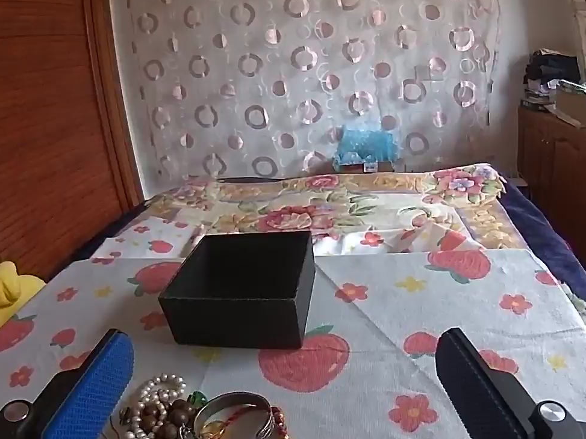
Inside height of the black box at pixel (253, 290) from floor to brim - 5.5 cm
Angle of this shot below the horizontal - 24°
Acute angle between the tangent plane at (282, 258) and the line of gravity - 16°
